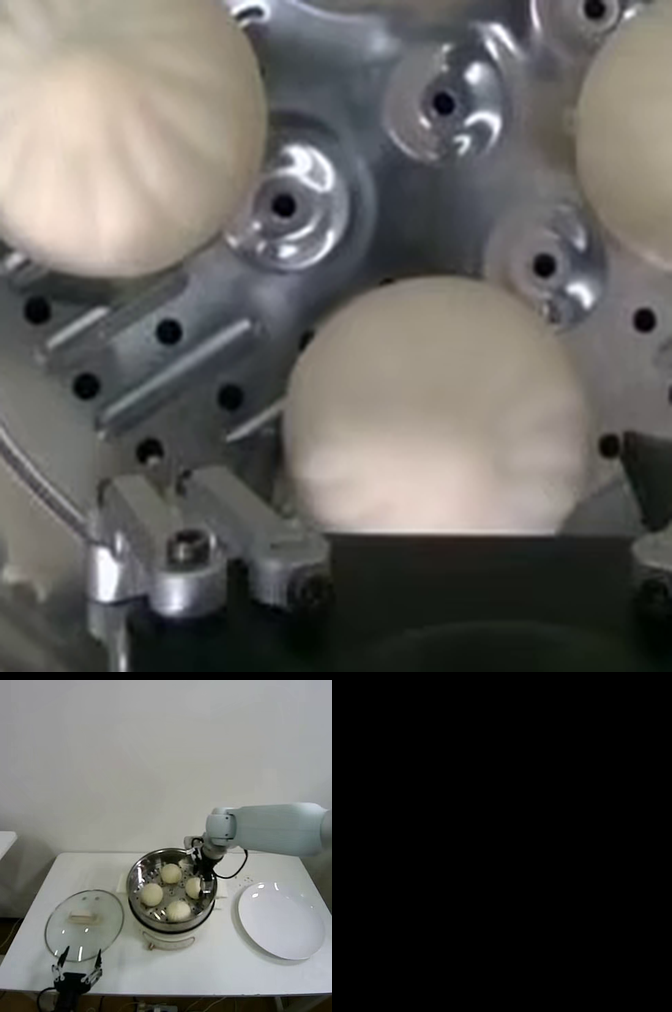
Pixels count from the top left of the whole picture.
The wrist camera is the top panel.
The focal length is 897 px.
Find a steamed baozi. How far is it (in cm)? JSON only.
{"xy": [435, 405], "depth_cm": 22.0}
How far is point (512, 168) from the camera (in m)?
0.244
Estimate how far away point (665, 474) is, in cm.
19.3
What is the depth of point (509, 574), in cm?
15.4
